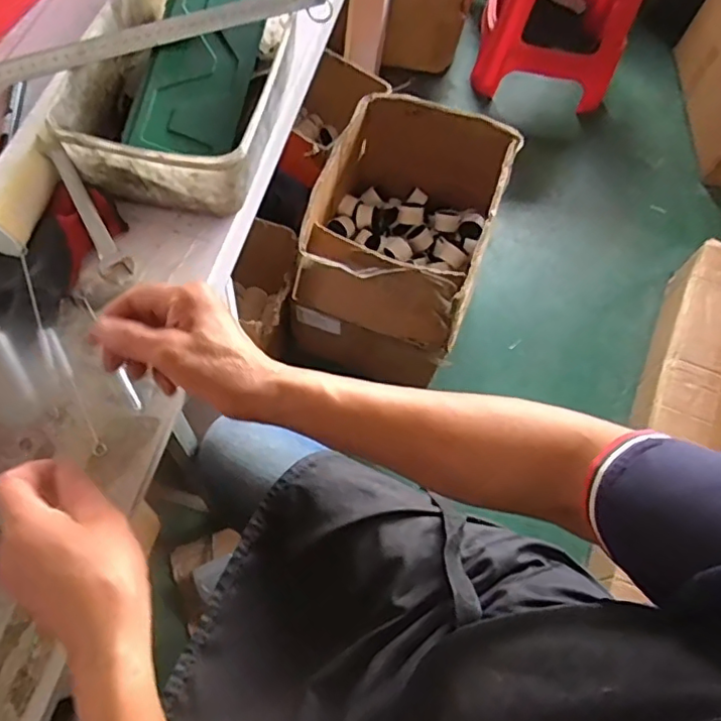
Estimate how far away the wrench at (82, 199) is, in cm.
49.2
